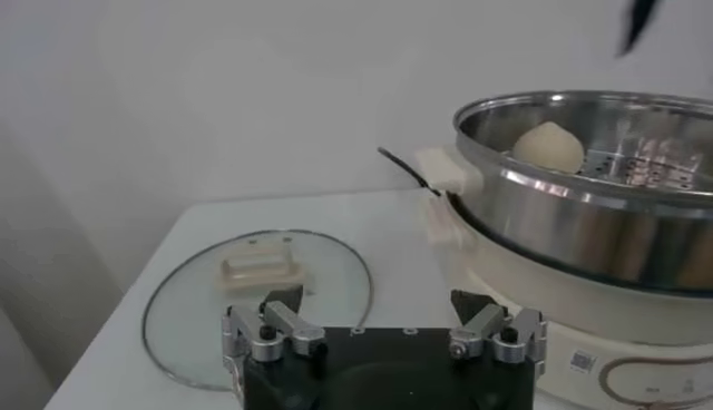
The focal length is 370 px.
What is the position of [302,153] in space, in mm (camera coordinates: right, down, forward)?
(-99, -94, 643)

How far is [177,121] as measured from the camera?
23.70 inches

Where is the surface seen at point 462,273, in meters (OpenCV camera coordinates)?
(0.103, 0.066, 0.364)

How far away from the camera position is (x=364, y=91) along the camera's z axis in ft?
1.97

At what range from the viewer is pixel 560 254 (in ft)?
0.86

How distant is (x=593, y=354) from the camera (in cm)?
28.2

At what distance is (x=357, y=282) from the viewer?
46.2 cm

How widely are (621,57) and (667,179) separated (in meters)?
0.30

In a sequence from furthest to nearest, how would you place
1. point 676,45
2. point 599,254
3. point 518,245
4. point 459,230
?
point 676,45 → point 459,230 → point 518,245 → point 599,254

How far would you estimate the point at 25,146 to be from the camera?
599 mm

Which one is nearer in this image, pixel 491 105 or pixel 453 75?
pixel 491 105

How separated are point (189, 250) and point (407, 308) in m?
0.34

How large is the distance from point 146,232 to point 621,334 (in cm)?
73.6

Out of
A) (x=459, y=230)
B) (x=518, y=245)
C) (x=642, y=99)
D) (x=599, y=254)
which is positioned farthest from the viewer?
(x=642, y=99)

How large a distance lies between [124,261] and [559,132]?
2.563ft

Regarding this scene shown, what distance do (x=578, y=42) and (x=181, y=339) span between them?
2.312 ft

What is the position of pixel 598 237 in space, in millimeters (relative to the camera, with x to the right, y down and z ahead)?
(160, 21, 243)

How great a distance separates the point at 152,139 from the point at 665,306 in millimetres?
691

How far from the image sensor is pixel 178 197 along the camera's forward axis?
2.184 feet

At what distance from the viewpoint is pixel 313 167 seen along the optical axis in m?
0.66

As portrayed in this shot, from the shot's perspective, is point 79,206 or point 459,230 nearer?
point 459,230

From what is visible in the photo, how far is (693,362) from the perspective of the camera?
0.27 m

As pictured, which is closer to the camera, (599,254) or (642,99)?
(599,254)
